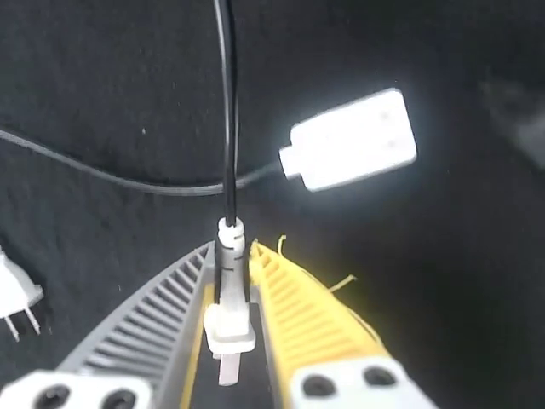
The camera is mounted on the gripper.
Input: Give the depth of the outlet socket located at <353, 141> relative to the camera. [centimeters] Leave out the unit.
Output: 16.9
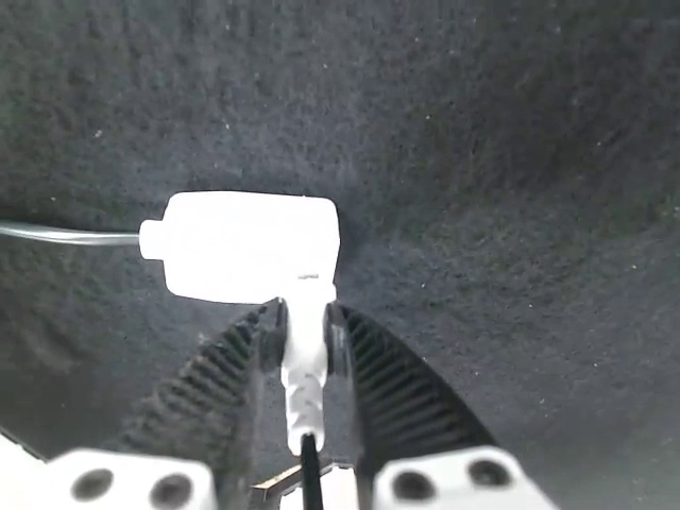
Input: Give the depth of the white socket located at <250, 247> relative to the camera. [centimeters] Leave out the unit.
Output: 13.7
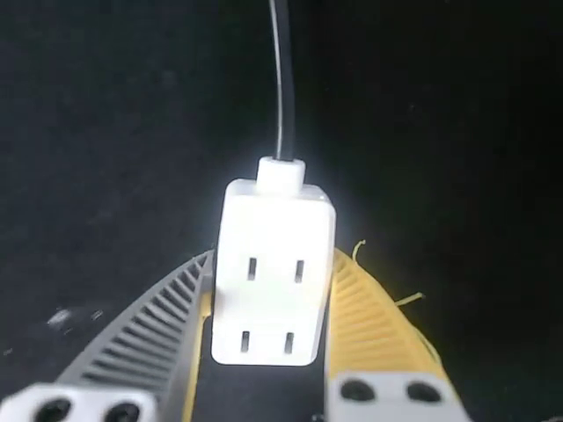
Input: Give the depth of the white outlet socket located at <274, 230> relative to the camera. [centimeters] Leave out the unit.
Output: 10.5
